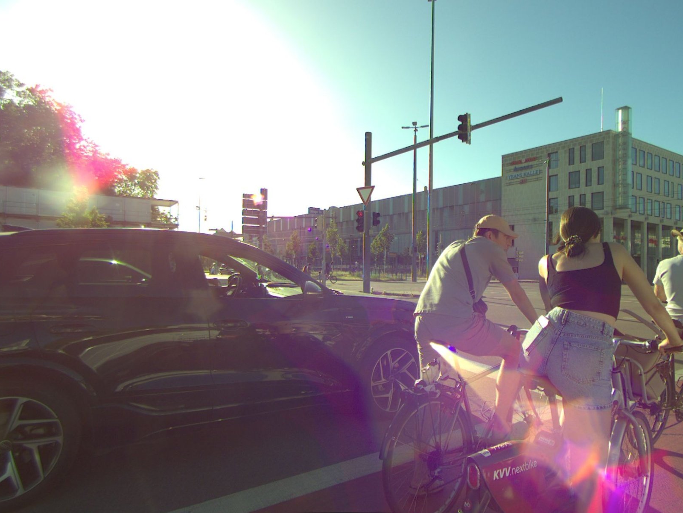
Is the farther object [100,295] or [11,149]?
[11,149]

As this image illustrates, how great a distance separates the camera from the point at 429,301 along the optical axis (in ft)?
8.22

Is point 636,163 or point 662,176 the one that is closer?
point 636,163

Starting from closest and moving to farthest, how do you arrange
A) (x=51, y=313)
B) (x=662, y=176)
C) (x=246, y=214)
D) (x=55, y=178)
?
(x=51, y=313) → (x=246, y=214) → (x=55, y=178) → (x=662, y=176)

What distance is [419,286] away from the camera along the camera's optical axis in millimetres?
2610

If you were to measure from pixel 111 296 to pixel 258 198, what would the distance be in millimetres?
31251

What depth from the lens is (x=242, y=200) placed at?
32.7 m

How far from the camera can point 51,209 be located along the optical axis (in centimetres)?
4156

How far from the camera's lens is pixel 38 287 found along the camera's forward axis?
2.77 metres

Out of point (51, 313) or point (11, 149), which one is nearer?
point (51, 313)

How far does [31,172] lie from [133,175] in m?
18.6

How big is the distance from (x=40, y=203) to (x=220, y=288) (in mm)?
46057

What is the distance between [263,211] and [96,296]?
31187mm

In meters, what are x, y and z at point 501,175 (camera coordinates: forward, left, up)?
(73.63, -28.15, 13.76)

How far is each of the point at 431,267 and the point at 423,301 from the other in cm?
22

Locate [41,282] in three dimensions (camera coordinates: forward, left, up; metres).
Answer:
(2.70, 1.91, -0.16)

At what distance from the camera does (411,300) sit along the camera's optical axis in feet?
8.57

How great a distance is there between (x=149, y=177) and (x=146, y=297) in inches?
2704

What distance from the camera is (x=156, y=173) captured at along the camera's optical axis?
66447mm

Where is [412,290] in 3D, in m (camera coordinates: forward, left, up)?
(2.67, -0.45, -0.21)

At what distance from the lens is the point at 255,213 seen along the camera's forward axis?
33.1 meters

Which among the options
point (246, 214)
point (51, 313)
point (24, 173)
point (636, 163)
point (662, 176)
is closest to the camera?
point (51, 313)

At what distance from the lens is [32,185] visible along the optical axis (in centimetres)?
4080
